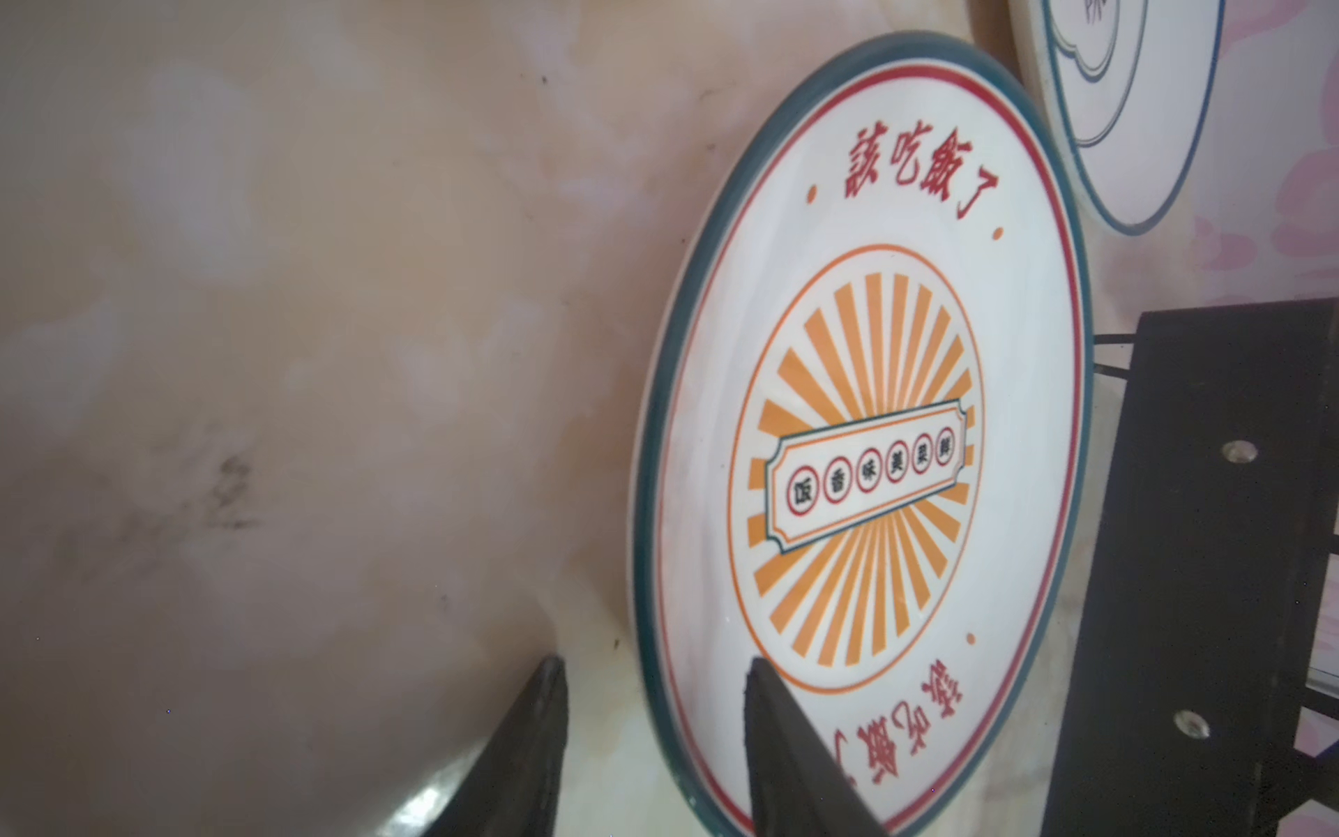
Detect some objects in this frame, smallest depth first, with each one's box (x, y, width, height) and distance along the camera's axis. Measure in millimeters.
white round plate: [630, 33, 460, 802], 135 mm
white round plate: [1039, 0, 184, 235], 213 mm

